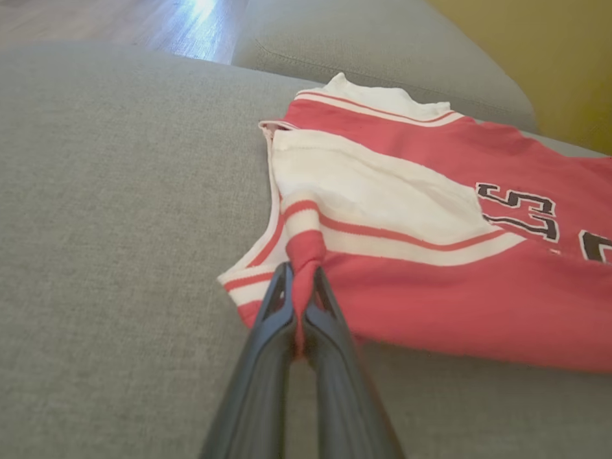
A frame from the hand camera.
Q: i need the depth for the surface at (162, 15)
Measure in inches.
A: Its depth is about 55.5 inches.
Q: Length of the straight line joining the surface at (162, 15) and the surface at (229, 310) (inches)?
A: Approximately 67.9 inches.
Q: How far is the surface at (225, 28) from where the picture was taken (inches)?
A: Roughly 57.7 inches.
